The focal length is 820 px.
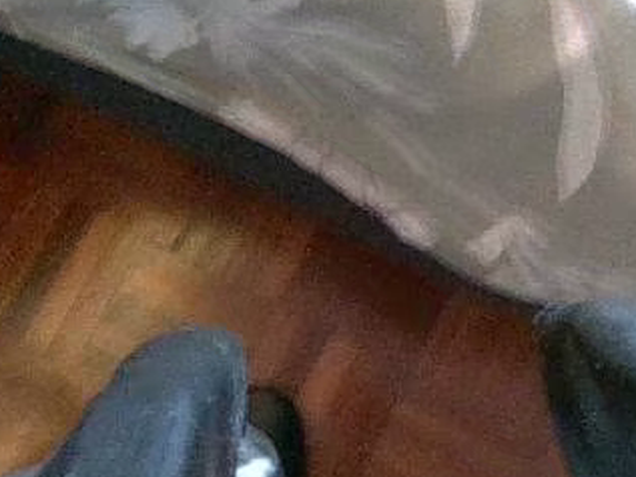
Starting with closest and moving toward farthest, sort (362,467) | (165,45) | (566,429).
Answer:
(566,429), (165,45), (362,467)

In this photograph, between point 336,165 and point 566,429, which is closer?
point 566,429

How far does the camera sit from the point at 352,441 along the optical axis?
26.97 inches

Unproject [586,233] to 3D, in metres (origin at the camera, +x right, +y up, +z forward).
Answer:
(0.131, 0.002, 0.382)

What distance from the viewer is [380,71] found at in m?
0.37

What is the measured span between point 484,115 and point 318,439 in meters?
0.41

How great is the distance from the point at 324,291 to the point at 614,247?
1.161ft

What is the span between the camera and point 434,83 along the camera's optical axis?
14.04 inches

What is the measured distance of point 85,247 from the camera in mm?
724

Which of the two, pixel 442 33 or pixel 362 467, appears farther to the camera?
pixel 362 467

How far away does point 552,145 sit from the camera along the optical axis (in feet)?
1.13

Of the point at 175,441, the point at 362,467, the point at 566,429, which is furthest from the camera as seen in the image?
the point at 362,467

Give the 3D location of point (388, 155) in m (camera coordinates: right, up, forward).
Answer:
(0.037, 0.043, 0.429)

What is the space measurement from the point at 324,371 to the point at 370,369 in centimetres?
4.0

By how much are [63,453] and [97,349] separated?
2.187 ft

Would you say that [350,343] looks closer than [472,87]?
No

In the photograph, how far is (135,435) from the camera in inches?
2.71

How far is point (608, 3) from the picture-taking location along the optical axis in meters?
0.29

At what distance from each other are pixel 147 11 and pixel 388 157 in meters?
0.14

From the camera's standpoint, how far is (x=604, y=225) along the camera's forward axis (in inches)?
14.54

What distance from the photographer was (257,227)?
71.6cm

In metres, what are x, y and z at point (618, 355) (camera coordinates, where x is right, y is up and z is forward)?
(0.030, -0.012, 0.077)

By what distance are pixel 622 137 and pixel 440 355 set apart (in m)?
0.40
